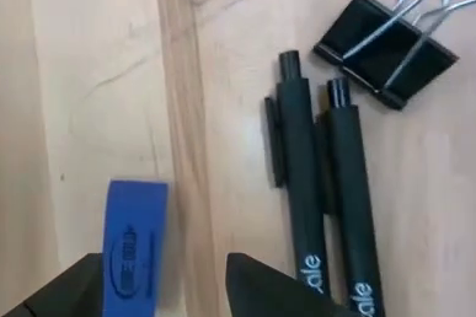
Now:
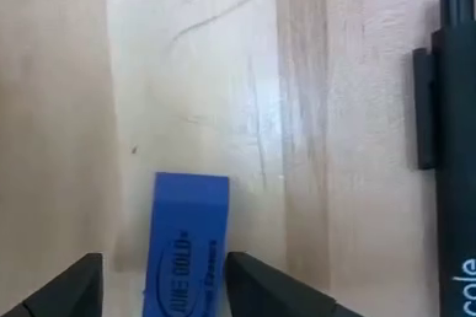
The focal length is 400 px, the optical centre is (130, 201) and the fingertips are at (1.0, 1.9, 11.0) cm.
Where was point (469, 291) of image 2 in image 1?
[311, 280]
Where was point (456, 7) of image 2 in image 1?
[288, 68]
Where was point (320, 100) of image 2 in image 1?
[200, 135]
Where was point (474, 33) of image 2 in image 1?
[301, 87]
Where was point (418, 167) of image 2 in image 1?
[276, 186]
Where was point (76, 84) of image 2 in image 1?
[18, 127]
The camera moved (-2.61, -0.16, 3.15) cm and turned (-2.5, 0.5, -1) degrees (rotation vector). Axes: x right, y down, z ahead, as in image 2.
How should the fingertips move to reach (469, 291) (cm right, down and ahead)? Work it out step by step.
Match in image 1: (311, 280)
Lens distortion: small
Corrected for the turn = (311, 280) rotated by (2.5, -0.5, 1) degrees = (304, 265)
Parallax in x = 304 − 469 = -165 px
Pixels from centre = 304 − 130 = 174 px
Depth = (focal length × move right − pixels from centre × move ahead) ÷ parallax = (400 × (-2.61) − 174 × 3.15) ÷ (-165) = (-1044 − 548.1) ÷ (-165) = -1592.1 ÷ (-165) = 9.6 cm
Right of the camera = (x − centre x) × depth ÷ focal length = (469 − 130) × 9.6 ÷ 400 = 8.1 cm
Down from the camera = (y − centre y) × depth ÷ focal length = (291 − 201) × 9.6 ÷ 400 = 2.2 cm
Offset = (right, down, depth) − fingertips = (8.1, 2.2, 9.6) − (1.0, 1.9, 11.0) = (7.1, 0.3, -1.4) cm
If I closed now, would that point be between the fingertips? no
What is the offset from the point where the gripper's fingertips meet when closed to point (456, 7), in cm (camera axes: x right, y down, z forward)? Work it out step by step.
Match in image 1: (288, 68)
Lens distortion: small
Corrected for the turn = (288, 68) rotated by (2.5, -0.5, 1) degrees = (289, 52)
Parallax in x = 289 − 456 = -167 px
Pixels from centre = 289 − 130 = 159 px
Depth = (focal length × move right − pixels from centre × move ahead) ÷ parallax = (400 × (-2.61) − 159 × 3.15) ÷ (-167) = (-1044 − 500.85) ÷ (-167) = -1544.85 ÷ (-167) = 9.3 cm
Right of the camera = (x − centre x) × depth ÷ focal length = (456 − 130) × 9.3 ÷ 400 = 7.6 cm
Down from the camera = (y − centre y) × depth ÷ focal length = (7 − 201) × 9.3 ÷ 400 = -4.5 cm
Offset = (right, down, depth) − fingertips = (7.6, -4.5, 9.3) − (1.0, 1.9, 11.0) = (6.6, -6.4, -1.7) cm
If I closed now, would that point be between the fingertips? no
